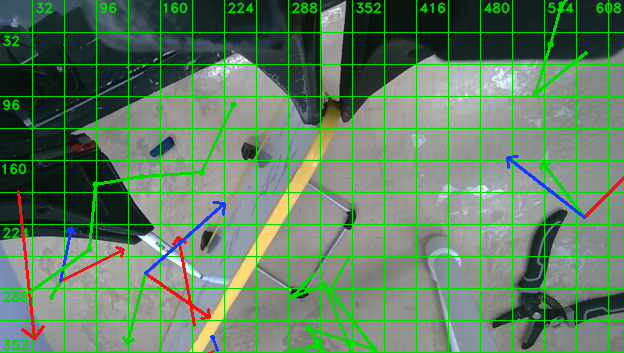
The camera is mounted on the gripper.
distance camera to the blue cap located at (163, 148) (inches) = 17.9
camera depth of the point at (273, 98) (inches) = 16.1
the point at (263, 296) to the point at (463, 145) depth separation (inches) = 4.3
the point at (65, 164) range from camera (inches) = 9.7
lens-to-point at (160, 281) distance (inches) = 20.3
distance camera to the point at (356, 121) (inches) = 15.3
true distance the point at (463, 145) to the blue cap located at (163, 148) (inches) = 15.6
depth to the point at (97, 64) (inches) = 18.0
